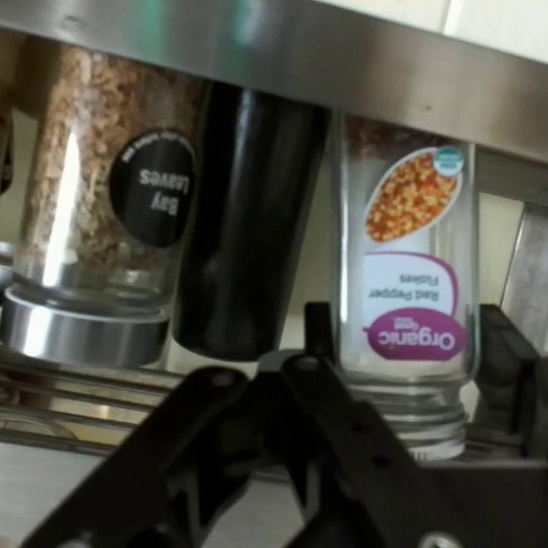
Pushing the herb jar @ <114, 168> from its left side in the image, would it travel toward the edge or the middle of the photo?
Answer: the middle
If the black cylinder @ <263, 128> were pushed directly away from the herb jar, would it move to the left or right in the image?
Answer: right
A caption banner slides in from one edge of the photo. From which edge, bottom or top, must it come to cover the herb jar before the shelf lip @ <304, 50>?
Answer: bottom
